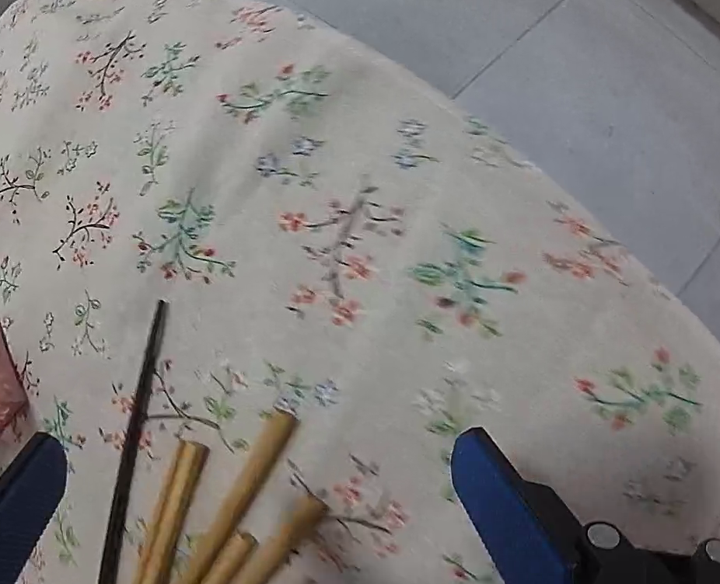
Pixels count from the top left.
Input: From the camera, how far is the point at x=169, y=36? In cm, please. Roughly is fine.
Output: 24 centimeters.
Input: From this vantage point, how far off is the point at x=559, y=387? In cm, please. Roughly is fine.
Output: 16 centimeters.
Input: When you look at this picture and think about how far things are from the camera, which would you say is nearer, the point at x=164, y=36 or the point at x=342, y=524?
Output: The point at x=342, y=524.
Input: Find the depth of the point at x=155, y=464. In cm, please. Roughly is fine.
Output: 20 centimeters.
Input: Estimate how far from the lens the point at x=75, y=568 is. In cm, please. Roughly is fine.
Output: 20 centimeters.
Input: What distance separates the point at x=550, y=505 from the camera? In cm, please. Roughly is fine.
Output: 8 centimeters.
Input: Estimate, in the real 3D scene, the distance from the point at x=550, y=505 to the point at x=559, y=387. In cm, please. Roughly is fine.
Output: 8 centimeters.
